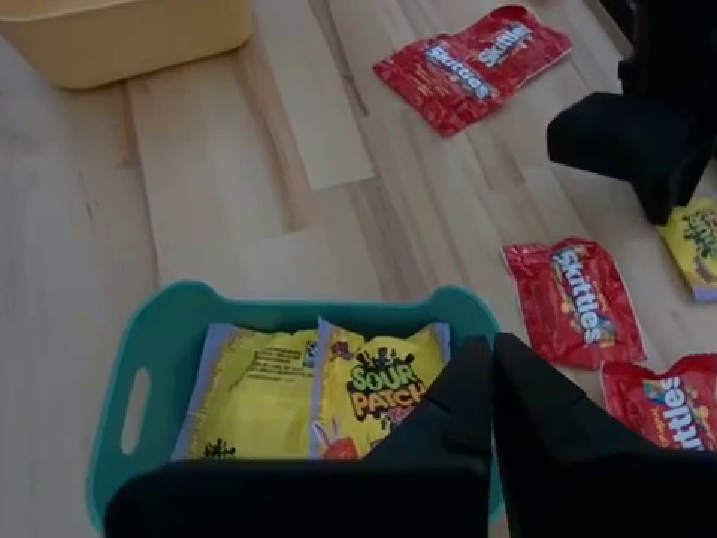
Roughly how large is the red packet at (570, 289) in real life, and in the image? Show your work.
Real size ≈ 7.5 cm
Edge pixels: (557, 244), (594, 367)
Apparent size = √((594 - 557)² + (367 - 244)²) = 128 px
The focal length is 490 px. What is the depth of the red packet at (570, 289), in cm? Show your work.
Depth = focal length × real size / apparent size = 490 × 7.5 / 128 = 28.7 cm
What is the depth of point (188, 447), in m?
0.22
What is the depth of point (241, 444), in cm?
20.4
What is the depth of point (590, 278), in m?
0.28
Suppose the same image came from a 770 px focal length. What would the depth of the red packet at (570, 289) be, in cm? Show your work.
Depth = focal length × real size / apparent size = 770 × 7.5 / 128 = 45.1 cm
